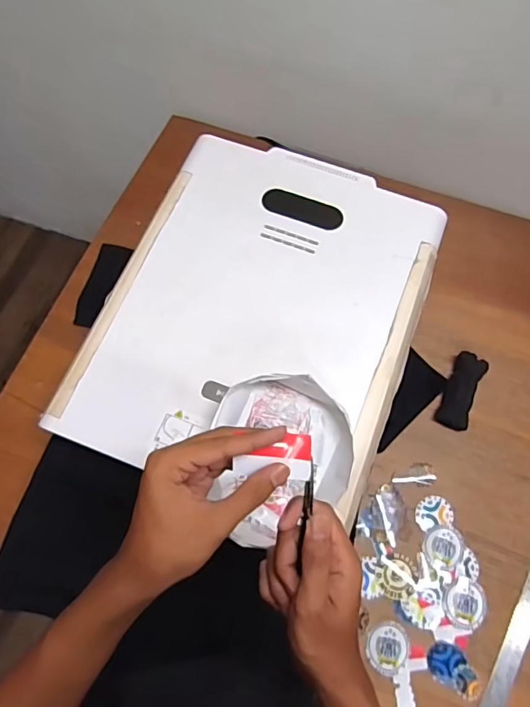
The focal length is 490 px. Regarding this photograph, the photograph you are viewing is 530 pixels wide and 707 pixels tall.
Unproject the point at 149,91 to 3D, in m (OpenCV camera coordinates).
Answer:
(-0.385, -0.873, 1.615)

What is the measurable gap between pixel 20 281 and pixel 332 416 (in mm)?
1575

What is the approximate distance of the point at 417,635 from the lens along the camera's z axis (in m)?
0.67

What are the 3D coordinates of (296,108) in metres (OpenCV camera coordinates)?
(0.069, -0.542, 1.073)

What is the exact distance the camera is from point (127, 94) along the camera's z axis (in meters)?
1.62

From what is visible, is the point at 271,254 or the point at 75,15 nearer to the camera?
the point at 271,254

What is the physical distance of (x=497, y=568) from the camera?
0.70 meters

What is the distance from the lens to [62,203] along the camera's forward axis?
182.2cm

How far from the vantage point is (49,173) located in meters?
1.78

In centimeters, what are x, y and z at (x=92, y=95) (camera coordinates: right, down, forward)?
(-58.1, -86.7, 163.1)

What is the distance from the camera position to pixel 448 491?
742 millimetres

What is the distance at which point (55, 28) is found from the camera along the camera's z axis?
158.3 cm

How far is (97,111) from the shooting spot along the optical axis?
165.0cm

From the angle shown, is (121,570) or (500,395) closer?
(121,570)

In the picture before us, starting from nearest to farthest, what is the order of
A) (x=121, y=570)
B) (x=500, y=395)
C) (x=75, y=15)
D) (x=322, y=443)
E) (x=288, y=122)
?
(x=121, y=570) → (x=322, y=443) → (x=500, y=395) → (x=288, y=122) → (x=75, y=15)

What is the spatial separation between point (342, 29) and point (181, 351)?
756 mm

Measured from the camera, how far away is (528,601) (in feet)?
2.25

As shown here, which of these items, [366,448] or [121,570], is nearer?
[121,570]

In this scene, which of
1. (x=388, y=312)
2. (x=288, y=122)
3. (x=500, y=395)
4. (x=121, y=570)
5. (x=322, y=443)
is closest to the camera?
(x=121, y=570)

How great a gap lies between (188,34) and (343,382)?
0.92 meters

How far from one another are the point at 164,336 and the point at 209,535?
355 millimetres

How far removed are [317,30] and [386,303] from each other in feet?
2.19

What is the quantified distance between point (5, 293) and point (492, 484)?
1702 mm
